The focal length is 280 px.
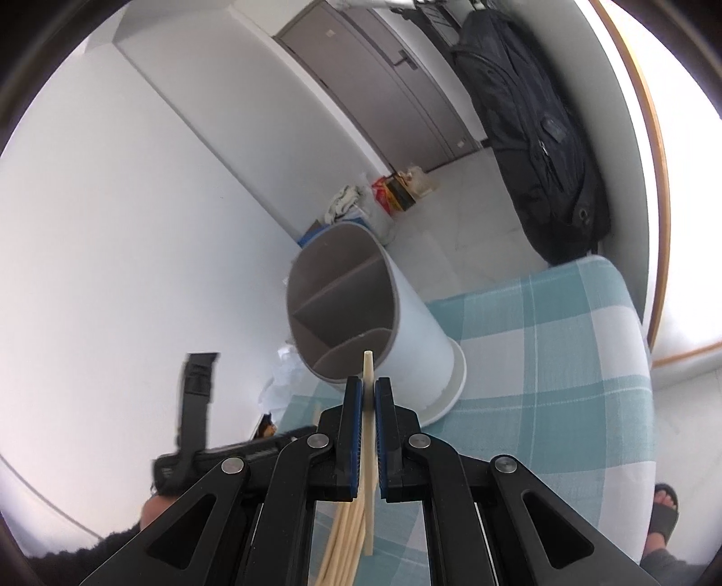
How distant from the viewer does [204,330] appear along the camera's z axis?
992 mm

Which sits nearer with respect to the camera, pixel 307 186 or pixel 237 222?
pixel 237 222

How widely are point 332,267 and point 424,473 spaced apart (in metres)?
0.216

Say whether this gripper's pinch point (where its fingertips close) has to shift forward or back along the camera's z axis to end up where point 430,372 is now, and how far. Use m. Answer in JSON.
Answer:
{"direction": "forward", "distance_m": 0.091}

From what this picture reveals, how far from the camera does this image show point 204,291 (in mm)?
1019

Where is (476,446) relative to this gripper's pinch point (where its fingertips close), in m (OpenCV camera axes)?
(0.089, 0.077, 0.072)

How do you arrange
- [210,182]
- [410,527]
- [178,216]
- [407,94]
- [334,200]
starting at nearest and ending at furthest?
[410,527], [178,216], [210,182], [334,200], [407,94]

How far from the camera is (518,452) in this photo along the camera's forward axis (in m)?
0.174

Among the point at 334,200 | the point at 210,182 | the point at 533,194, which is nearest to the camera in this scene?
the point at 533,194

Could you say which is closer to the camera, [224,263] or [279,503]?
[279,503]

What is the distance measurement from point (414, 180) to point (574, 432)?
2.035 m

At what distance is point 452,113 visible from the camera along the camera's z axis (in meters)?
1.818

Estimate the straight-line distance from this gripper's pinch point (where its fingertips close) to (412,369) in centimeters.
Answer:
8.5

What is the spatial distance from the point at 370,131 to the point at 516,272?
206.5cm

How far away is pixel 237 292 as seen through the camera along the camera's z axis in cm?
114.2

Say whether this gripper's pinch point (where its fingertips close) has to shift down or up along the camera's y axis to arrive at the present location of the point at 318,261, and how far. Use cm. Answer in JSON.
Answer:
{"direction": "up", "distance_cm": 8.4}

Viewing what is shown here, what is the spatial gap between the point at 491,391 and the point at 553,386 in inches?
2.35

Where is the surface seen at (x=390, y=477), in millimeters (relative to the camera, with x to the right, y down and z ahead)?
(6, 46, 68)

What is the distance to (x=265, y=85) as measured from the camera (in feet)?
4.768

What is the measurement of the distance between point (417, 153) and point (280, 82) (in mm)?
1391

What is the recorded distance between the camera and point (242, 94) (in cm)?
129.5

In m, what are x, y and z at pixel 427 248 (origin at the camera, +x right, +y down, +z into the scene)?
(0.297, -0.324, 1.364)

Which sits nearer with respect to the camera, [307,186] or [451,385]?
[451,385]

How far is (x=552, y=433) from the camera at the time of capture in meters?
0.165

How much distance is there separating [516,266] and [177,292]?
130.5 cm

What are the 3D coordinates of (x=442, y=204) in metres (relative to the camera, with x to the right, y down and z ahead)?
(0.465, -0.678, 1.626)

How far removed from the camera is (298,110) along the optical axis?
5.572ft
